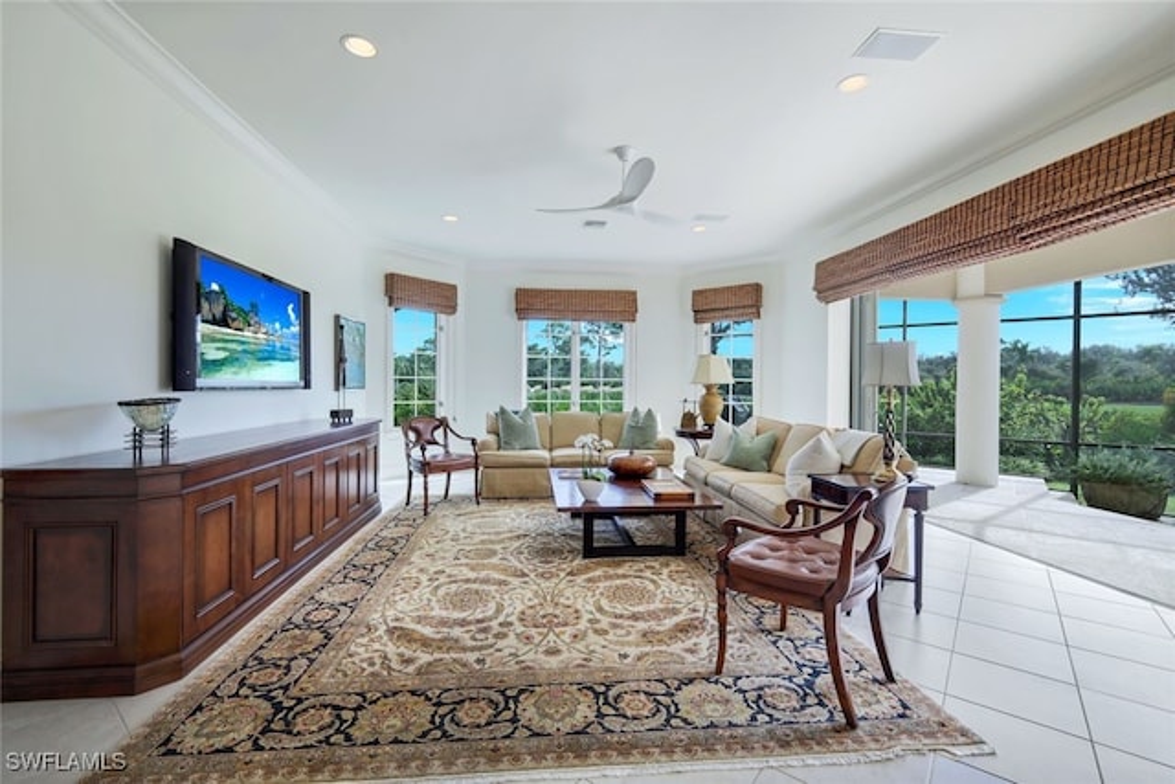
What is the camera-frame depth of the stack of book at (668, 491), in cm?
345.1
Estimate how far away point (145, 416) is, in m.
2.148
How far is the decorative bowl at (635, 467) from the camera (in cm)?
394.3
